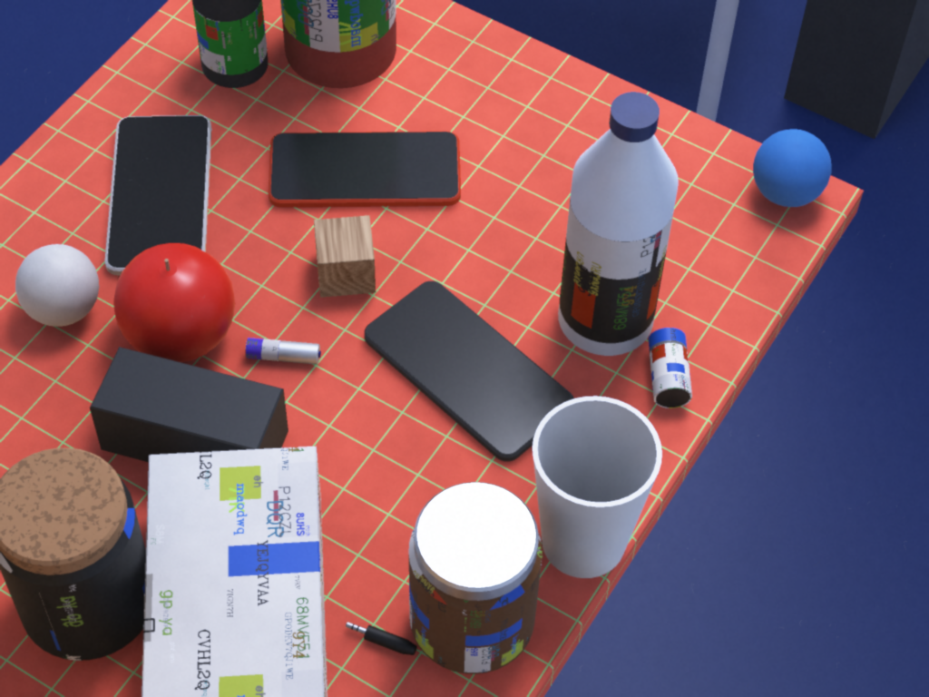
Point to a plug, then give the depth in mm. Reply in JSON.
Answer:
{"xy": [386, 639], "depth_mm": 1133}

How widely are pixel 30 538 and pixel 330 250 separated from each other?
32.9 centimetres

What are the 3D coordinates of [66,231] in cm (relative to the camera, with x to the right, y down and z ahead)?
(-28.9, -8.5, 132.3)

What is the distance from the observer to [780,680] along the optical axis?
2096 mm

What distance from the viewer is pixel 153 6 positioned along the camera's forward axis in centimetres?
269.0

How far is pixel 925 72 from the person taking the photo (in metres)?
2.644

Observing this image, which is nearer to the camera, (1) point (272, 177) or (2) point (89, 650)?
(2) point (89, 650)

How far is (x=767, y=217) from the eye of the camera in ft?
4.405

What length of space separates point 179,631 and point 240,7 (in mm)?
496

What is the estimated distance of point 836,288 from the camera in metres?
2.418

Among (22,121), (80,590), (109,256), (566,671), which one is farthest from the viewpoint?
(22,121)

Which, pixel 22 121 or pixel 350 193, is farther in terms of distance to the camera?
pixel 22 121

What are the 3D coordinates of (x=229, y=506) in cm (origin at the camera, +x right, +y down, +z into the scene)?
(-14.4, 9.8, 112.1)

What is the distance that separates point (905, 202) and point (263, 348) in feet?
4.827

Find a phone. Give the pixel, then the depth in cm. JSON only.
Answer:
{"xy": [158, 186], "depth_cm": 133.8}

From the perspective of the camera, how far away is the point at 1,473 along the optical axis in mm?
1207

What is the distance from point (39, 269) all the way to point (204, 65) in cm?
25.0

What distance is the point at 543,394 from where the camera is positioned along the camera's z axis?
1240 millimetres

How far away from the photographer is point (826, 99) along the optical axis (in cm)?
255.8
